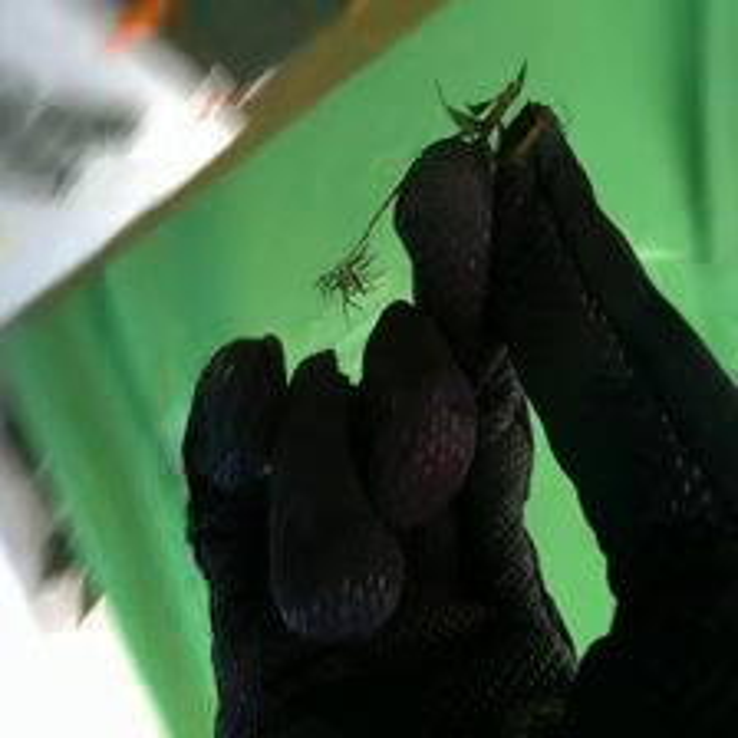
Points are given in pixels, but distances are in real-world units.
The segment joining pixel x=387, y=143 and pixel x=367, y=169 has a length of 0.031 metres.
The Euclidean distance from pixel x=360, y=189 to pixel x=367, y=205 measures 0.015 metres.
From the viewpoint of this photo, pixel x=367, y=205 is 0.494 metres away.
